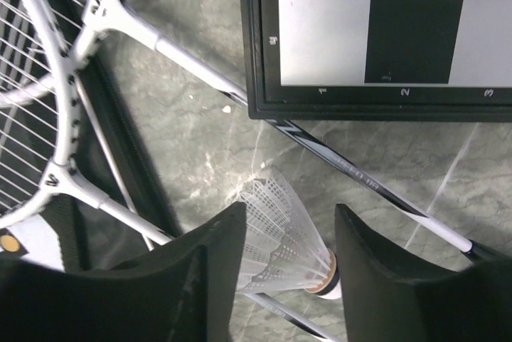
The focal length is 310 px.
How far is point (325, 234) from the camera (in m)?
0.189
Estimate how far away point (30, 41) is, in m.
0.138
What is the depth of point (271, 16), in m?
0.124
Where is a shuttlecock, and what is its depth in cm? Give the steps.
Location: (289, 261)
Opposite edges: (289, 185), (289, 288)
Size in pixels = 288 − 185 = 103 px
True size ≈ 5.6 cm
Distance = focal length × true size ÷ size in pixels = 310 × 5.6 ÷ 103 = 16.9 cm
